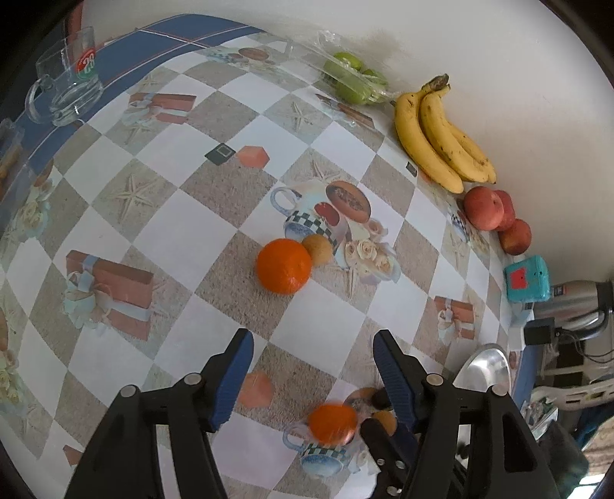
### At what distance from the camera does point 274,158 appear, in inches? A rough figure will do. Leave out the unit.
8

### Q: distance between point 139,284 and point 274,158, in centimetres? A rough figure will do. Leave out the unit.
16

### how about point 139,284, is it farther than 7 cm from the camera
Yes

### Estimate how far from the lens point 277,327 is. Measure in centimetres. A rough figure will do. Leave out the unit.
18

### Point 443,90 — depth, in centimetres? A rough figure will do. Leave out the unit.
23

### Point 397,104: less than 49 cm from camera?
Yes

